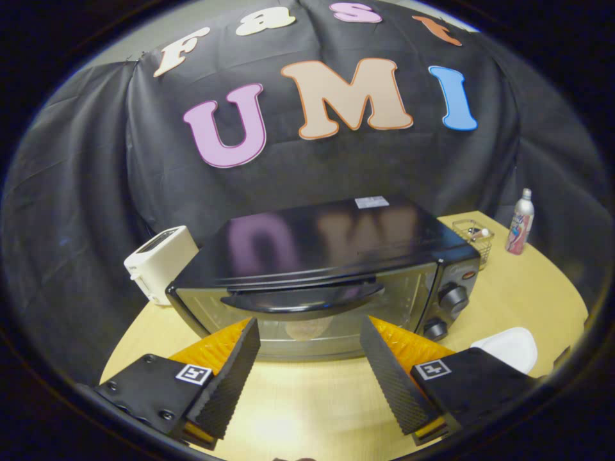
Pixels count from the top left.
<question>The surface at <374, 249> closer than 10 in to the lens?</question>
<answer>Yep</answer>
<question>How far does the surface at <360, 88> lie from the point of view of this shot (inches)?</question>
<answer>About 18.9 in</answer>
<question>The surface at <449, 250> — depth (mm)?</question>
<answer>About 167 mm</answer>
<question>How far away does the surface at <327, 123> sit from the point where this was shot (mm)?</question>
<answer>About 548 mm</answer>
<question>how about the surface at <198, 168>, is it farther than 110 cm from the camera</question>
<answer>Nope</answer>
